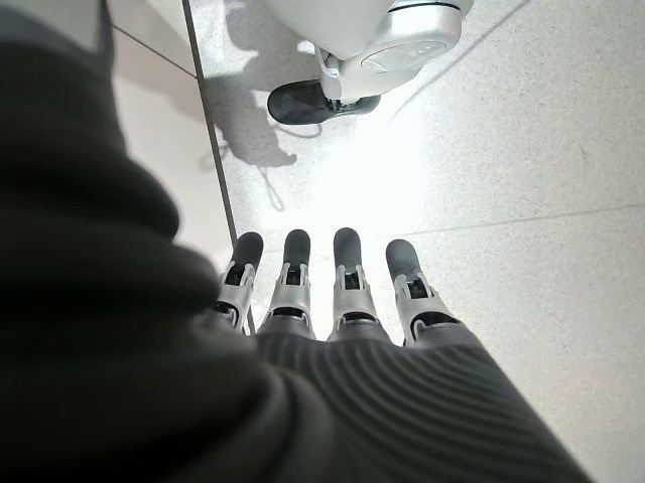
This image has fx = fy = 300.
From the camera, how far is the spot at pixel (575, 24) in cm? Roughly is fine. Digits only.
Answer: 41
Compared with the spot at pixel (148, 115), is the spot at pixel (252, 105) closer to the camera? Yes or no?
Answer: No.
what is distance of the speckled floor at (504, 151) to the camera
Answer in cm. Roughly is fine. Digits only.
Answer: 46
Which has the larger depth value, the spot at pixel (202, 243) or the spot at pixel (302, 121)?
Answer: spot at pixel (302, 121)
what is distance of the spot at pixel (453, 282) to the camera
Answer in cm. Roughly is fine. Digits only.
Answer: 52
